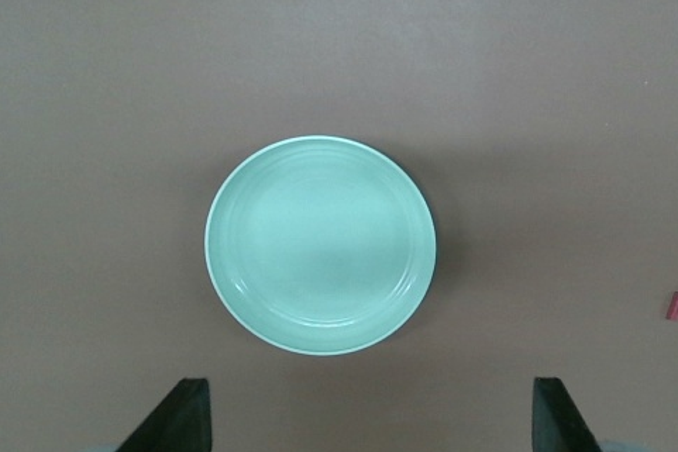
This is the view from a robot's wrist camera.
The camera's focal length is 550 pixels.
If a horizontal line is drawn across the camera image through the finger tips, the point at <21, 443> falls below it.
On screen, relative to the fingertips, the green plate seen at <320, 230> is higher.
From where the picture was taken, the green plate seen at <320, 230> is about 48.8 cm away.
